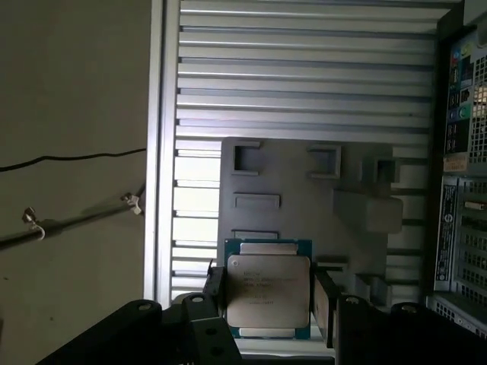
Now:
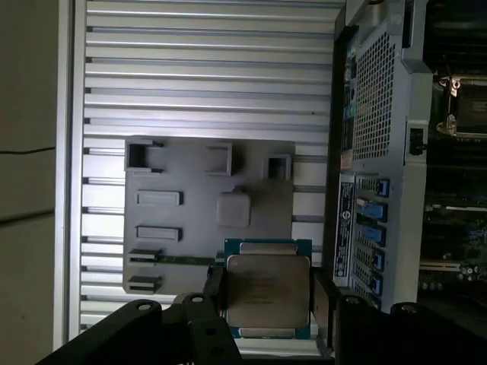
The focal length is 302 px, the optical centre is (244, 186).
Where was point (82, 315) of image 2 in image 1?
hidden
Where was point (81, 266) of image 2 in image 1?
[172, 271]
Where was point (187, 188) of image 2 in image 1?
[285, 191]
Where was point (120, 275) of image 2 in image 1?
hidden
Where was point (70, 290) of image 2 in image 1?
[158, 295]
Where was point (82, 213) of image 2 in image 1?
[173, 216]
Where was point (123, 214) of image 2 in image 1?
[217, 217]
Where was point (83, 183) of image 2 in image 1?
[174, 186]
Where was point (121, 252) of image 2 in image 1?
[214, 256]
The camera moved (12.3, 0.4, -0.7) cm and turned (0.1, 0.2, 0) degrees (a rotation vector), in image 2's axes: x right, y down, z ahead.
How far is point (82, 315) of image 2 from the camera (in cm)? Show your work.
Match in image 1: hidden, so can't triangulate
Depth by eye ≈ 40.6 cm
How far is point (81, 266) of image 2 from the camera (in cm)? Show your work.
Match in image 1: (172, 271)
Lens distortion: small
Corrected for the turn = (172, 271) rotated by (-0.1, -0.2, 0) degrees = (171, 272)
Disparity in x = 171 − 81 = 90 px
Pixels from centre = 171 − 244 = -73 px
Depth = (focal length × move right − pixels from centre × move ahead) ÷ disparity = (302 × 12.3 − (-73) × (-0.7)) ÷ 90 = (3714.6 − 51.1) ÷ 90 = 3663.5 ÷ 90 = 40.7 cm
